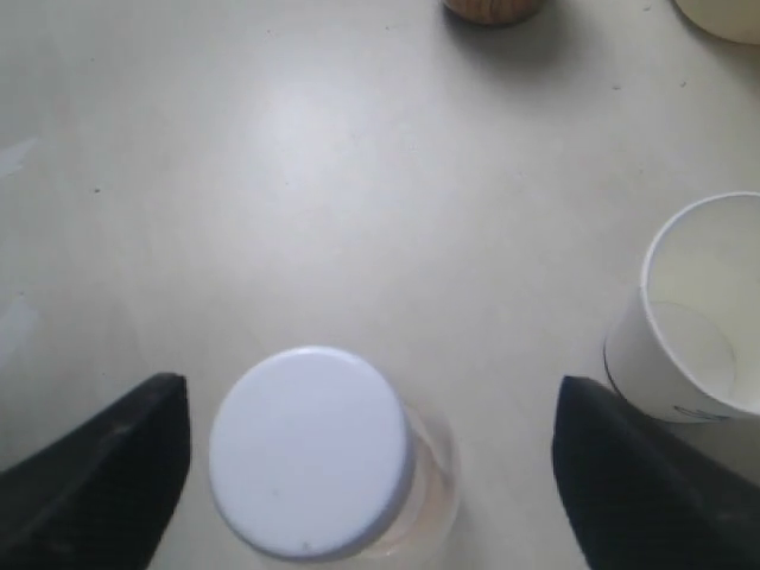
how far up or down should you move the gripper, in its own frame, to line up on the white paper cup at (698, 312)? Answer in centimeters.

down 4.2

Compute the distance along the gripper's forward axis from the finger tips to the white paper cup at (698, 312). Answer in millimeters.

136

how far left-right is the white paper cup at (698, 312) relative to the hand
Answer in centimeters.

right 14.5

